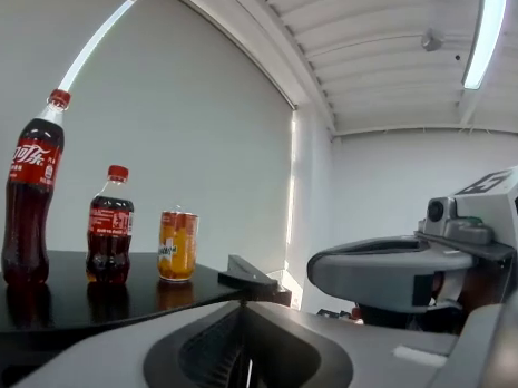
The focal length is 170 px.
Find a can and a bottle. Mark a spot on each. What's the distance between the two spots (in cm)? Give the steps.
Can: at (179, 228), depth ≈ 25.3 cm
Bottle: at (109, 210), depth ≈ 17.8 cm
Difference in the image plane ≈ 7.2 cm
Depth difference = 25.3 - 17.8 = 7.5 cm
Distance = sqrt(difference in the image plane^2 + depth difference^2) = sqrt(7.2^2 + 7.5^2) = 10.4 cm
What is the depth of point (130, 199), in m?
0.59
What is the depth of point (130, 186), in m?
0.59
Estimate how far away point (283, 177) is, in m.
1.51
